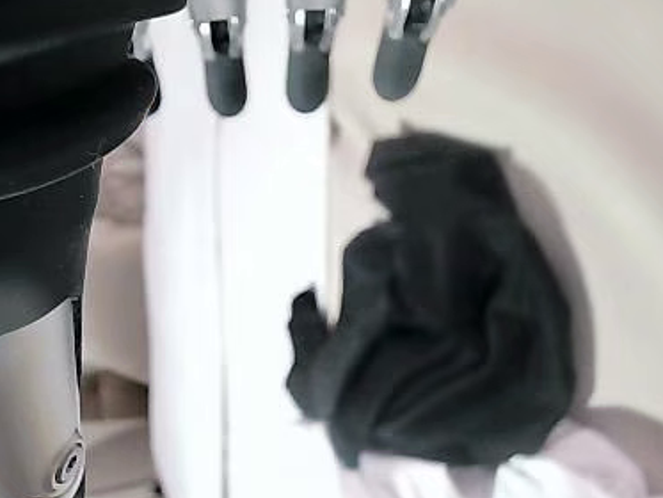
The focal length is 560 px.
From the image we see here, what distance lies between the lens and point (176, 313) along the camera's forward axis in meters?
1.03

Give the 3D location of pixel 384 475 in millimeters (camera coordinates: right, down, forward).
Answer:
(37, 162, 421)

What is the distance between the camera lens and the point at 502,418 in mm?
393

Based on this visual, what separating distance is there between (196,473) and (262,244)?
513 millimetres

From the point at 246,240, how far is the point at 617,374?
498 millimetres

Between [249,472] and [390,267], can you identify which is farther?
[249,472]

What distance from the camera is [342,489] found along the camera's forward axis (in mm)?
432

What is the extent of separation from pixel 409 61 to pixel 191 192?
820 mm

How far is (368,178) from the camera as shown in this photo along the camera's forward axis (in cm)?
53.4

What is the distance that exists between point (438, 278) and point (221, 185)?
1.624 ft

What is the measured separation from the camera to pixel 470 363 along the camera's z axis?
0.41 metres

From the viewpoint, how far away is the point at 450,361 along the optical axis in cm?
41.1

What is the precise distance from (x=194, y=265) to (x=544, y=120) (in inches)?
26.39

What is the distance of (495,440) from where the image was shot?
395mm

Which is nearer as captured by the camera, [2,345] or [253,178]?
[2,345]

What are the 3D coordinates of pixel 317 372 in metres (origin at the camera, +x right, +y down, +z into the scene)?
(-0.012, 0.103, 0.482)

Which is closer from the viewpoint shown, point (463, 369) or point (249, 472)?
point (463, 369)

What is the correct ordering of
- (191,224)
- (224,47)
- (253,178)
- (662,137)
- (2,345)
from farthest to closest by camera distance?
(191,224) → (253,178) → (662,137) → (224,47) → (2,345)

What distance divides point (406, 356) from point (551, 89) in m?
0.20

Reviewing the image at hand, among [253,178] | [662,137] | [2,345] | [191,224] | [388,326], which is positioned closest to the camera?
[2,345]

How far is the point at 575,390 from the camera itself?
0.39 metres

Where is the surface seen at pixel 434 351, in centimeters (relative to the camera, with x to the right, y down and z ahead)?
(7.0, 7.1, 41.6)

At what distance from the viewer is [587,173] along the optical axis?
14.91 inches
